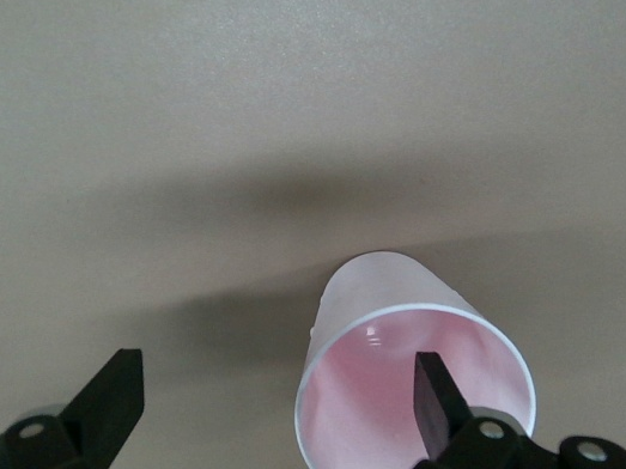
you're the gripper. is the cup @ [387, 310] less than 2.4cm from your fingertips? no
